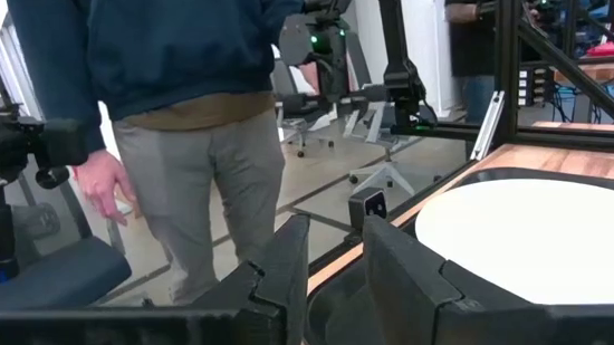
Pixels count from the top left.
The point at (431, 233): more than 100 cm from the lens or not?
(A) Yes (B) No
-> (B)
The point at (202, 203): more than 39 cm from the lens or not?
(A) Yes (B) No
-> (A)
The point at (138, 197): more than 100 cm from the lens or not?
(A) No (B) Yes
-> (A)
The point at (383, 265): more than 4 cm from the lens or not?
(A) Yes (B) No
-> (A)
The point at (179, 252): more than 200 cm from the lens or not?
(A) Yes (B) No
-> (B)
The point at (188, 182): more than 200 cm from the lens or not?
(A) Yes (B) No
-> (B)
